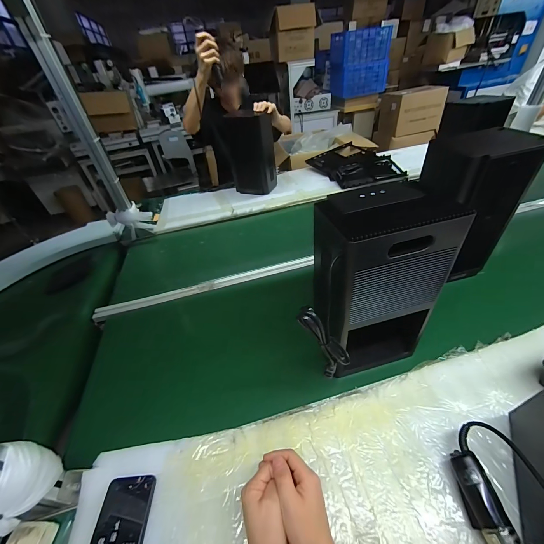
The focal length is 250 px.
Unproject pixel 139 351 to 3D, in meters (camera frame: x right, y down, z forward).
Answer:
(-0.325, 0.194, 0.619)

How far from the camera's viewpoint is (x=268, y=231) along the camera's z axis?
1.082 m

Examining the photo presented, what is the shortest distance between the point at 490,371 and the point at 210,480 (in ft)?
1.852

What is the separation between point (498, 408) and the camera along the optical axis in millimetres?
454

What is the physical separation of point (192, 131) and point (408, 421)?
1.416 m

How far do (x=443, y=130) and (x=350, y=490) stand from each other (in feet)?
4.022

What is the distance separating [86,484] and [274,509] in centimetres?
33.4

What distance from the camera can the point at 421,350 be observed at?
36.29 inches

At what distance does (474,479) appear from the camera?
0.358 meters

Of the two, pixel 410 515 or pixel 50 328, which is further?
pixel 50 328

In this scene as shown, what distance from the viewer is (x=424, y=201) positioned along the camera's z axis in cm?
62.6

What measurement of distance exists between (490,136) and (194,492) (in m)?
0.890

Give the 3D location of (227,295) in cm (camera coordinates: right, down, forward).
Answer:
(-13.8, 7.2, 78.9)

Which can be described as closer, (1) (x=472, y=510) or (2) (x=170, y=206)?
(1) (x=472, y=510)

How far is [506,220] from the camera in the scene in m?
0.601

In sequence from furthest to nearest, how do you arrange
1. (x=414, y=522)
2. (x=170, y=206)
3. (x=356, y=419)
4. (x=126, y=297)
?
(x=170, y=206)
(x=126, y=297)
(x=356, y=419)
(x=414, y=522)

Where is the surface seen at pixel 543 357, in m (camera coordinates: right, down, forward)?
(0.502, 0.159, 0.466)

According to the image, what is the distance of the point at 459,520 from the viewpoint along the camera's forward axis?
1.170 feet

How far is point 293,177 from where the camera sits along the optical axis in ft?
4.711

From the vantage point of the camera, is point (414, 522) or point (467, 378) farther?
point (467, 378)

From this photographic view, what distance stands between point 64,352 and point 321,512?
68.3 centimetres

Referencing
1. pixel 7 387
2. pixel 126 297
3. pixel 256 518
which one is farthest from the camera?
pixel 126 297

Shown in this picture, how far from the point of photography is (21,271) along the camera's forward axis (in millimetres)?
1000
